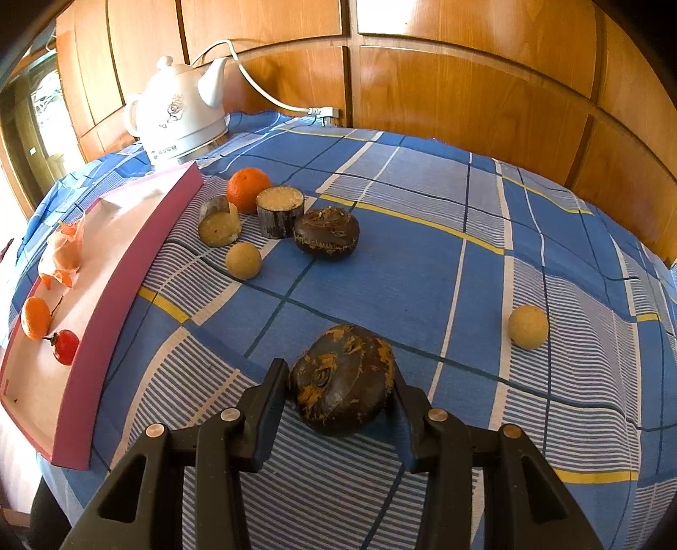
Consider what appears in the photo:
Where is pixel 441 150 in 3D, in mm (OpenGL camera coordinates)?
(144, 193, -285)

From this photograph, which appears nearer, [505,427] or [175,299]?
[505,427]

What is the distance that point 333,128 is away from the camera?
0.34m

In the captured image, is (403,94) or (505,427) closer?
(505,427)

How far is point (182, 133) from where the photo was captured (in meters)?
0.28

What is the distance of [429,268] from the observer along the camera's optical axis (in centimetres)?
16.4

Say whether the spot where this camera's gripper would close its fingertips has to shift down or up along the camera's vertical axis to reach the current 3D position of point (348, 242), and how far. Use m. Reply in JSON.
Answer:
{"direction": "up", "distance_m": 0.070}

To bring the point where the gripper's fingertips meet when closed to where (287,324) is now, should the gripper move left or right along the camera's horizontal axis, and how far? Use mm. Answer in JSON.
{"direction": "left", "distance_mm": 26}

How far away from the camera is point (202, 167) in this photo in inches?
10.74

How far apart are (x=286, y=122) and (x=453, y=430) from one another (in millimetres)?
480

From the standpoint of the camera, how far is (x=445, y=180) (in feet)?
0.77

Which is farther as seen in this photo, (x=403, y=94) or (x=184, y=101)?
(x=403, y=94)

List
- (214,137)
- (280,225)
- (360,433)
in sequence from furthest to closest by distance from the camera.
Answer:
(214,137), (280,225), (360,433)

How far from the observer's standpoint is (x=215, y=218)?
0.540 ft

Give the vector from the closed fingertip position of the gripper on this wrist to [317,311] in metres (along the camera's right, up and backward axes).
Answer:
(-0.010, 0.027, -0.019)

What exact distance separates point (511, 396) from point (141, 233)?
26.6cm

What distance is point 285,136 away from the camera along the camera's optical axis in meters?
0.32

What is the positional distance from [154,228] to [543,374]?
296mm

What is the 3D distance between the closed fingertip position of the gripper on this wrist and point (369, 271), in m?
0.07

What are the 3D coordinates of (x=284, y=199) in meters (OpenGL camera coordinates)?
(-0.035, 0.070, -0.177)

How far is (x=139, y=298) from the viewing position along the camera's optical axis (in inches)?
5.95

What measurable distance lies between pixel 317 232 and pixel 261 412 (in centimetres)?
11.5

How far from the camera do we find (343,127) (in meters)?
0.34

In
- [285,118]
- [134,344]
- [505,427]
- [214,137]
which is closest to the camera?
[505,427]

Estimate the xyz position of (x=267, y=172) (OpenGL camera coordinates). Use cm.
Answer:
(-7.0, 13.2, -25.0)

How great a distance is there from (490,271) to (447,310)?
0.05 metres

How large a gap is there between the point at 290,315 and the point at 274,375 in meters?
0.05
